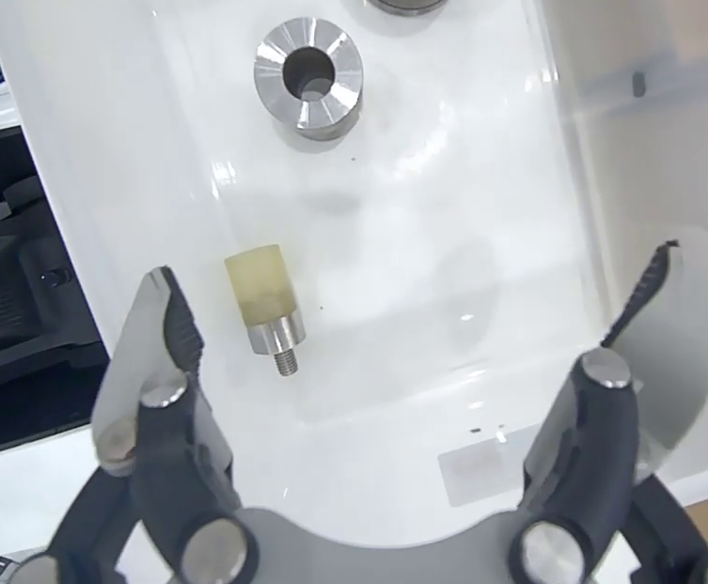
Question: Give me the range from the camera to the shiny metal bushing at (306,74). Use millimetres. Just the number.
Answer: 164

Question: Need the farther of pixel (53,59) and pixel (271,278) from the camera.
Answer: pixel (271,278)

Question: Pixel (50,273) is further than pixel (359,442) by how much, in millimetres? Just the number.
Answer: 313

